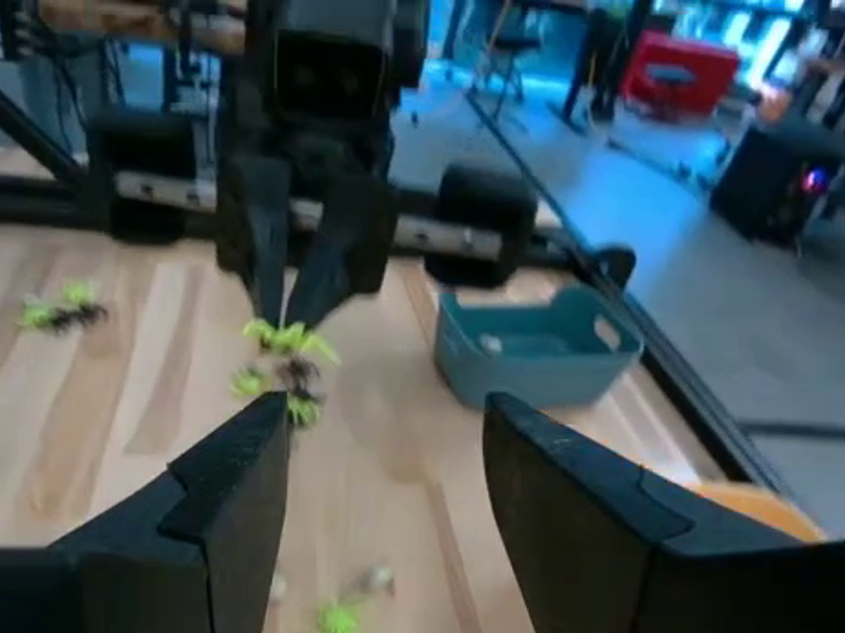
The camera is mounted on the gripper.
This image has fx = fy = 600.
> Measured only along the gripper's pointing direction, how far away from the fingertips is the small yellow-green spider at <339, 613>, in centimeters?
14.4 centimeters
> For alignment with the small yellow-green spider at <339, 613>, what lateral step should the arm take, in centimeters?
Left 1.2 centimeters
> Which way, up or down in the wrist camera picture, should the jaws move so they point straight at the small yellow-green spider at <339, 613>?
Down
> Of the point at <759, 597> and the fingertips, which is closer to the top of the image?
The fingertips
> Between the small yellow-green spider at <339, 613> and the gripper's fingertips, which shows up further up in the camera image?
The gripper's fingertips
